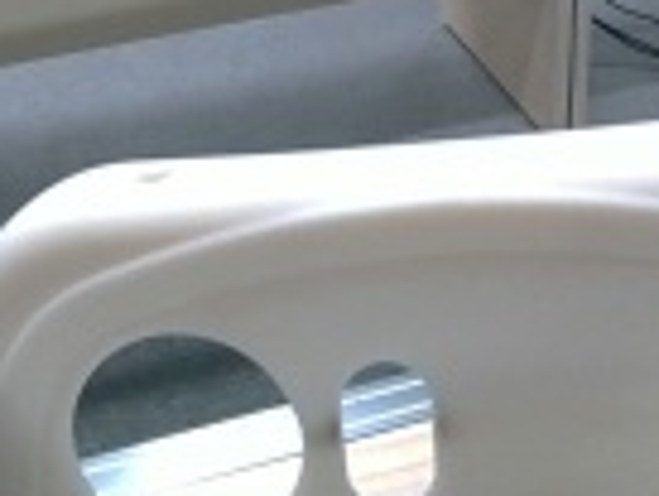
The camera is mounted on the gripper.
- Which one is deeper in the image, the surface at (536, 69) or the surface at (387, 65)?
= surface at (387, 65)
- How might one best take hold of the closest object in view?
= It would be advisable to grip it gently by its raised rim, keeping the hold steady so that it does not slip.
- Which one is more in the foreground, the surface at (382, 26) or the point seen at (545, 353)?
= point seen at (545, 353)
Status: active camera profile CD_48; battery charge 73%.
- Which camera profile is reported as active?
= The active camera profile is CD_48.
- At what distance from the camera does the surface at (594, 93) appear (feet)? No need to be exact. Just the number.
= 6
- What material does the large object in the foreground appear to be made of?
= Smooth, pale plastic, apparently.
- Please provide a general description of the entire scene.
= A smooth, pale object with a rounded corner fills much of the foreground, and it has one round opening and one narrower, elongated opening. Behind it is a grey surface, with a beige upright object and some dark, thin, cable-like lines towards the upper right. The image is somewhat blurry.
- Tell me which of the surface at (238, 146) and the surface at (584, 185) is more distant from the lens.
= surface at (238, 146)
